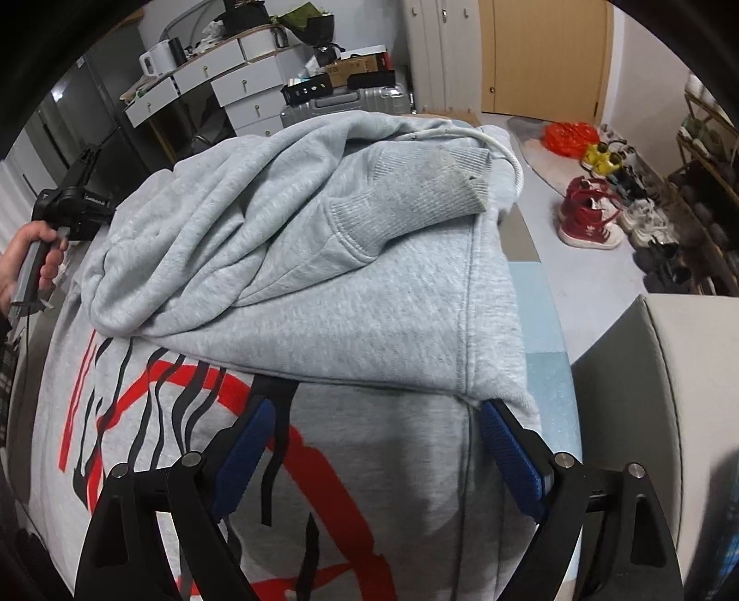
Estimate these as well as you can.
Operator: Find the distance between the spot at (295,167) and the spot at (327,429). In metres, please.
Robot: 0.150 m
Operator: The spot at (576,183) or the spot at (191,303), which one's closer?
Robot: The spot at (191,303)
Operator: which one is more distant the spot at (530,110) or the spot at (236,276)
Robot: The spot at (530,110)
Operator: Let me check the distance from the spot at (191,303) to the spot at (530,110). In metres, please.
Robot: 1.740 m
Operator: The spot at (327,429) — depth? In metres, please.
Robot: 0.118 m
Operator: What's the camera depth reading for the spot at (295,167)? In metres, please.
Robot: 0.155 m
Operator: Tell me how far into the scene the spot at (195,219) sits, measured from the camera. In metres, please.
Robot: 0.134 m
